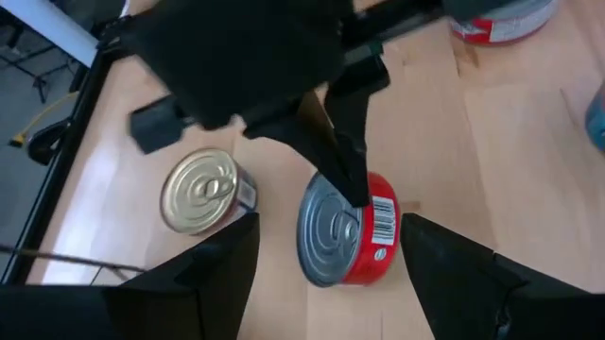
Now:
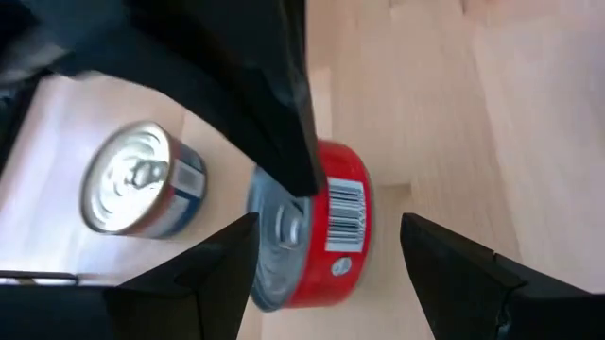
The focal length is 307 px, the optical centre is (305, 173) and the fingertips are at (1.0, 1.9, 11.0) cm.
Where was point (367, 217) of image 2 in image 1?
[396, 222]
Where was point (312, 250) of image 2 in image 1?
[362, 243]
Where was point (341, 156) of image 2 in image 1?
[378, 182]
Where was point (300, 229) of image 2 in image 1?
[352, 228]
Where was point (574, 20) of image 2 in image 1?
[538, 89]
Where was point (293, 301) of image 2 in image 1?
[345, 279]
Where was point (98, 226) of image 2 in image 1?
[178, 228]
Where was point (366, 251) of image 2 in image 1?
[395, 244]
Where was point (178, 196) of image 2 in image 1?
[239, 207]
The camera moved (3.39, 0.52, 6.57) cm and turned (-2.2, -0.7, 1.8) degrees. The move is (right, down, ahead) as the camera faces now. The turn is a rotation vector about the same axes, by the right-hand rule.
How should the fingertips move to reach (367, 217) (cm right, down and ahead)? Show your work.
Same point in image 1: (396, 222)
Lens distortion: small
Corrected for the turn = (396, 222) rotated by (2.2, 0.7, -1.8) degrees = (401, 207)
Shift in x = 401 - 367 = 34 px
Pixels from centre = 401 - 305 = 96 px
Depth = (focal length × move right - pixels from centre × move ahead) / shift = (307 × 3.39 - 96 × 6.57) / 34 = (1040.73 - 630.72) / 34 = 410.01 / 34 = 12.1 cm
Right of the camera = (x - centre x) × depth / focal length = (367 - 305) × 12.1 / 307 = 2.4 cm
Down from the camera = (y - centre y) × depth / focal length = (217 - 173) × 12.1 / 307 = 1.7 cm
From the fingertips = (right, down, depth) - fingertips = (2.4, 1.7, 12.1) - (1.0, 1.9, 11.0) = (1.4, -0.2, 1.1) cm
Between the fingers? maybe
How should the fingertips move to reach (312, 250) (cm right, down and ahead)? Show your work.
Same point in image 1: (362, 243)
Lens distortion: small
Corrected for the turn = (362, 243) rotated by (2.2, 0.7, -1.8) degrees = (367, 229)
Shift in x = 367 - 312 = 55 px
Pixels from centre = 367 - 305 = 62 px
Depth = (focal length × move right - pixels from centre × move ahead) / shift = (307 × 3.39 - 62 × 6.57) / 55 = (1040.73 - 407.34) / 55 = 633.39 / 55 = 11.5 cm
Right of the camera = (x - centre x) × depth / focal length = (312 - 305) × 11.5 / 307 = 0.3 cm
Down from the camera = (y - centre y) × depth / focal length = (250 - 173) × 11.5 / 307 = 2.9 cm
From the fingertips = (right, down, depth) - fingertips = (0.3, 2.9, 11.5) - (1.0, 1.9, 11.0) = (-0.7, 1.0, 0.5) cm
Between the fingers? maybe
